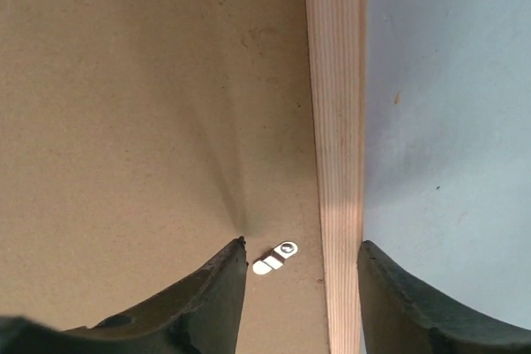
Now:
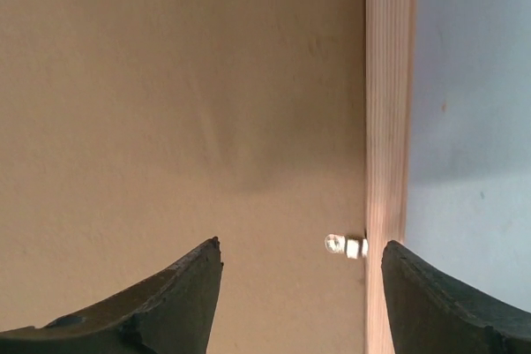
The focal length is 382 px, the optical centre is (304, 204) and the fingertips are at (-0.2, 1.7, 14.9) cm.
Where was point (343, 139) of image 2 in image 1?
[290, 142]
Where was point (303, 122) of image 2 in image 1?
[247, 126]
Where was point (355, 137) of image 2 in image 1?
[302, 140]
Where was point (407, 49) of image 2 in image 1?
[359, 41]
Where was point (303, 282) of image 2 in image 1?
[261, 286]
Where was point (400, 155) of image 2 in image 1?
[354, 159]
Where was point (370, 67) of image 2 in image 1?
[317, 63]
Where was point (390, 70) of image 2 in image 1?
[339, 66]
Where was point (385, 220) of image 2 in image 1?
[341, 226]
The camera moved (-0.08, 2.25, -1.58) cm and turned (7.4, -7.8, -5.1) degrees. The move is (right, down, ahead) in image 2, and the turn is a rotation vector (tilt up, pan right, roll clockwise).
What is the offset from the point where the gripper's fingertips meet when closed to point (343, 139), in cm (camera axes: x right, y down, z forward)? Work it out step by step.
In image 1: (290, 142)
Lens distortion: small
Corrected for the turn = (290, 142) rotated by (-7.4, 7.8, 5.1) degrees = (345, 193)
Parallax in y = 193 − 139 = 54 px
Pixels from centre = 193 − 204 = -11 px
Depth = (focal length × move down − pixels from centre × move ahead) ÷ parallax = (382 × 2.25 − (-11) × (-1.58)) ÷ 54 = (859.5 − 17.38) ÷ 54 = 842.12 ÷ 54 = 15.6 cm
Right of the camera = (x − centre x) × depth ÷ focal length = (343 − 304) × 15.6 ÷ 382 = 1.6 cm
Down from the camera = (y − centre y) × depth ÷ focal length = (139 − 204) × 15.6 ÷ 382 = -2.7 cm
Offset = (right, down, depth) − fingertips = (1.6, -2.7, 15.6) − (-0.2, 1.7, 14.9) = (1.8, -4.4, 0.7) cm
Between the fingers? no
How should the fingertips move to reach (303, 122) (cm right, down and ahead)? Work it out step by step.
In image 1: (247, 126)
Lens distortion: small
Corrected for the turn = (247, 126) rotated by (-7.4, 7.8, 5.1) degrees = (305, 175)
Parallax in y = 175 − 122 = 53 px
Pixels from centre = 175 − 204 = -29 px
Depth = (focal length × move down − pixels from centre × move ahead) ÷ parallax = (382 × 2.25 − (-29) × (-1.58)) ÷ 53 = (859.5 − 45.82) ÷ 53 = 813.68 ÷ 53 = 15.4 cm
Right of the camera = (x − centre x) × depth ÷ focal length = (303 − 304) × 15.4 ÷ 382 = 0.0 cm
Down from the camera = (y − centre y) × depth ÷ focal length = (122 − 204) × 15.4 ÷ 382 = -3.3 cm
Offset = (right, down, depth) − fingertips = (0.0, -3.3, 15.4) − (-0.2, 1.7, 14.9) = (0.2, -5.0, 0.5) cm
Between the fingers? no
